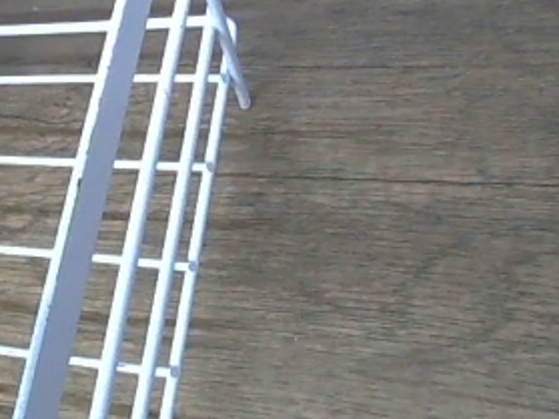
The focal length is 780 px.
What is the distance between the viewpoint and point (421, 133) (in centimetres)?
24.5

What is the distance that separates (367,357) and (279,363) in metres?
0.026

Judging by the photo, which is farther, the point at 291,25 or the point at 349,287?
the point at 291,25

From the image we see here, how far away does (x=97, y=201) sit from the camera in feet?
0.466

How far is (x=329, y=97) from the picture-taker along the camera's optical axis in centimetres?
25.8

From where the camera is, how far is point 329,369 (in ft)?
0.755

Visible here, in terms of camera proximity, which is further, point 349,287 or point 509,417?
point 349,287

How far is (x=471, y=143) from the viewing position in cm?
23.9

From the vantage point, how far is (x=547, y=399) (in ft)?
0.695

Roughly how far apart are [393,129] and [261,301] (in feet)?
0.222

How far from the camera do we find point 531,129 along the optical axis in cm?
23.5

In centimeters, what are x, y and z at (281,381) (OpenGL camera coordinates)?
(0.0, -5.0, -23.3)

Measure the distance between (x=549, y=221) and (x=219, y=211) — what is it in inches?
3.96

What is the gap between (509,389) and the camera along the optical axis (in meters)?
0.215

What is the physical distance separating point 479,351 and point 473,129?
0.218 ft

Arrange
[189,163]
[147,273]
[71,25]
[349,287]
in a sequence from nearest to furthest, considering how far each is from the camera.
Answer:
[189,163] → [349,287] → [147,273] → [71,25]

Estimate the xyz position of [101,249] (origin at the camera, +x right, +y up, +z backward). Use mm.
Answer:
(-60, -13, -263)

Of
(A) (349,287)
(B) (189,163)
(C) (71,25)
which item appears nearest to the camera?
(B) (189,163)

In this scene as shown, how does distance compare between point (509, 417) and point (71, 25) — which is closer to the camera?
point (509, 417)

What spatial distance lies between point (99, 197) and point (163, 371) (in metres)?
0.090

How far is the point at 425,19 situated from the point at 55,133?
0.455ft

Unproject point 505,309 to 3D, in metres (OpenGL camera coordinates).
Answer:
(0.062, -0.027, -0.222)

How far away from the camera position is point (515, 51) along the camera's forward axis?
9.61 inches
